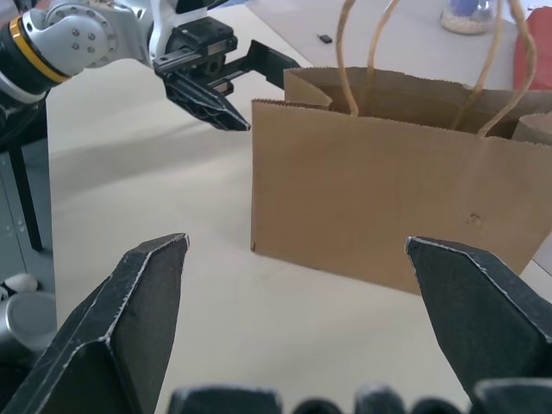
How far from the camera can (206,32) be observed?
26.7 centimetres

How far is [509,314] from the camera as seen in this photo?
0.062 meters

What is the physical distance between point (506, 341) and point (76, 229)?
34.8cm

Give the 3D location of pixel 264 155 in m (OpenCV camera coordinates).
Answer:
(-0.006, -0.036, 0.235)

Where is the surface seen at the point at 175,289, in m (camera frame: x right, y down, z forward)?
(-0.025, 0.021, 0.088)

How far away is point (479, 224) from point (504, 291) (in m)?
0.186

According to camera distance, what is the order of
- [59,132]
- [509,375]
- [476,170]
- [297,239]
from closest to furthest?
[509,375] < [476,170] < [297,239] < [59,132]

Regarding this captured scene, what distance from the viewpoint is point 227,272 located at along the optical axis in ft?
0.966

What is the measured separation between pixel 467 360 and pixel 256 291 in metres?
0.220

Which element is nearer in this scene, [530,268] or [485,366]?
[485,366]

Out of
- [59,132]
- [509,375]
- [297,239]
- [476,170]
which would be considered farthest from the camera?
[59,132]

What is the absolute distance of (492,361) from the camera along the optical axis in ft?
0.218

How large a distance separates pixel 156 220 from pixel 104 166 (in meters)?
0.108

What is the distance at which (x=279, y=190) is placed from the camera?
0.823 ft

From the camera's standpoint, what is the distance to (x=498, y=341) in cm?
6.5

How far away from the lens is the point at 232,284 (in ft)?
0.944

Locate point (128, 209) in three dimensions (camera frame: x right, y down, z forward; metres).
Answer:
(-0.143, 0.001, 0.338)

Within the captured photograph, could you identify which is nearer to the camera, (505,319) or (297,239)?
(505,319)

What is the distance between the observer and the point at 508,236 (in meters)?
0.225

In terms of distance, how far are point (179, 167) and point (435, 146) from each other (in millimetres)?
265

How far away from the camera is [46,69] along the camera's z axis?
0.962 feet

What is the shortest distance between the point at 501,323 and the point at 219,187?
31.0 cm

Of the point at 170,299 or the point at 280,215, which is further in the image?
the point at 280,215
